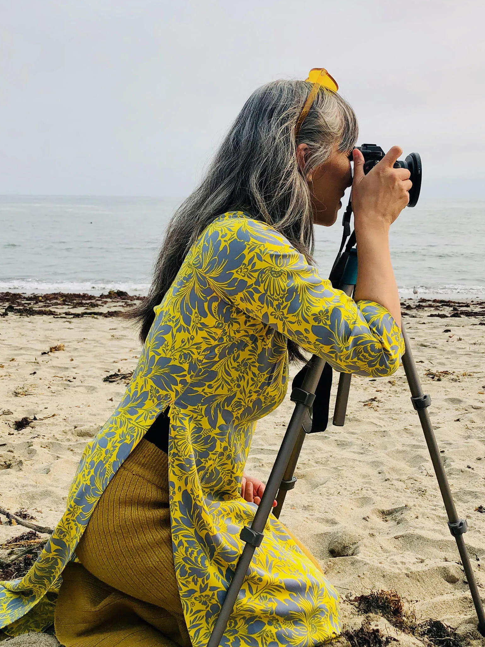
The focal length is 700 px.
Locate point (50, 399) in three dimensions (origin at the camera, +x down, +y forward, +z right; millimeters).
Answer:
(593, 5469, -1493)

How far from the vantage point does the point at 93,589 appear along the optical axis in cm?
223

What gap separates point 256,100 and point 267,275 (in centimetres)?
62

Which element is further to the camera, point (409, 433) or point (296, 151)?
point (409, 433)

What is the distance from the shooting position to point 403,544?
10.2 feet

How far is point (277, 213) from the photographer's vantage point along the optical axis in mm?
2063

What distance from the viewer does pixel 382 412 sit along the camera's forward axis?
5.33 m

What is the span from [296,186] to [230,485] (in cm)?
97

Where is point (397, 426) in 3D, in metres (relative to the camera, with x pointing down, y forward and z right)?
(0.73, 4.94, 1.11)

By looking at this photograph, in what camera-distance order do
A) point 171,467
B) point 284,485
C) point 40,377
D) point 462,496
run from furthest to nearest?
point 40,377 > point 462,496 > point 284,485 > point 171,467

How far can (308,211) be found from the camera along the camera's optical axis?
6.91ft

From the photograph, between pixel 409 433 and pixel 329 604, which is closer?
pixel 329 604

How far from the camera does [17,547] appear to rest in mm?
3030

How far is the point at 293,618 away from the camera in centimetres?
218

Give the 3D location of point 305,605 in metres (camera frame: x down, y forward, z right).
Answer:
(0.91, 2.20, 0.20)

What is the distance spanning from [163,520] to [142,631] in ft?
1.31

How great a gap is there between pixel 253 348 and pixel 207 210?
0.44 m

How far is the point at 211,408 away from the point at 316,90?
101cm

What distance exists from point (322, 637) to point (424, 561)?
89cm

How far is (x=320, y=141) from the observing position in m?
2.12

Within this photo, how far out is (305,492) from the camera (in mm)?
3774

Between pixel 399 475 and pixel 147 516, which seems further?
pixel 399 475

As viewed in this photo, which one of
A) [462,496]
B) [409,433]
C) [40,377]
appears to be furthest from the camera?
[40,377]
